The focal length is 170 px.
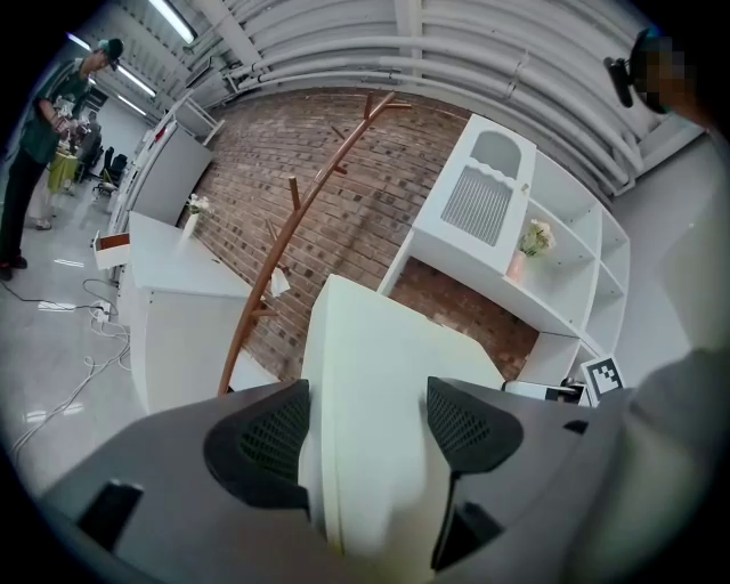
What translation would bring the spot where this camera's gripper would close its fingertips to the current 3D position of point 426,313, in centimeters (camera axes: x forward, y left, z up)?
(64.2, -25.5, -3.5)

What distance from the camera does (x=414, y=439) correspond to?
7.4 centimetres

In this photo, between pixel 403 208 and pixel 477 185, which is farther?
pixel 403 208

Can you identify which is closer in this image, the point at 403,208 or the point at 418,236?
the point at 418,236

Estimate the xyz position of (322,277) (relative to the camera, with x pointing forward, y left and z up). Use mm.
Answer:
(848, 227, 79)

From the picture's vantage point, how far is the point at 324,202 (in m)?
0.881

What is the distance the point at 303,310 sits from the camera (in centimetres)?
85.2

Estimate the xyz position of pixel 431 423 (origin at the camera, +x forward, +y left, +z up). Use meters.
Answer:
(0.080, -0.036, -0.073)

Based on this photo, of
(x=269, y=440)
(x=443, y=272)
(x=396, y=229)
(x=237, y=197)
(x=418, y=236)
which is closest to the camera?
(x=269, y=440)

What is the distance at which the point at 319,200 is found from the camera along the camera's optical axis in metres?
0.887

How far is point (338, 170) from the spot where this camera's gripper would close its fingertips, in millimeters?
604

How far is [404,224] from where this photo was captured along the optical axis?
0.799m

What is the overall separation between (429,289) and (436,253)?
241 millimetres

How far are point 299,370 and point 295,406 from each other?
0.905m

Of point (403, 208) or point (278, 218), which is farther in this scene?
point (278, 218)

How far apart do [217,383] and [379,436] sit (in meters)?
1.146

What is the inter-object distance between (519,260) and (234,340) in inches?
37.37

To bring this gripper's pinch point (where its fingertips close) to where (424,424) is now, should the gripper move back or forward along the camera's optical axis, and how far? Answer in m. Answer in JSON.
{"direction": "back", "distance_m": 0.026}

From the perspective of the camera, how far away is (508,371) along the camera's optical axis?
660 millimetres

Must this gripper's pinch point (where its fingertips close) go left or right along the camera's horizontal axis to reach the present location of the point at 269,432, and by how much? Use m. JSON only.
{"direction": "left", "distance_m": 0.046}

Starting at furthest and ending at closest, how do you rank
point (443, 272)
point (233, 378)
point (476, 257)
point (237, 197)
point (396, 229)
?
point (237, 197), point (233, 378), point (396, 229), point (443, 272), point (476, 257)

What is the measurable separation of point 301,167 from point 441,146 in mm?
884

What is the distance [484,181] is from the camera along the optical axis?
0.441m

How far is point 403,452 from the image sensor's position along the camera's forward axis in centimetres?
6.6

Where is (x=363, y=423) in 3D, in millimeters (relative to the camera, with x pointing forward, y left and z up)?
(70, 2, -62)

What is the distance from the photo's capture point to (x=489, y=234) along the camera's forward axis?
428 mm

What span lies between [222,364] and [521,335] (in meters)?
1.531
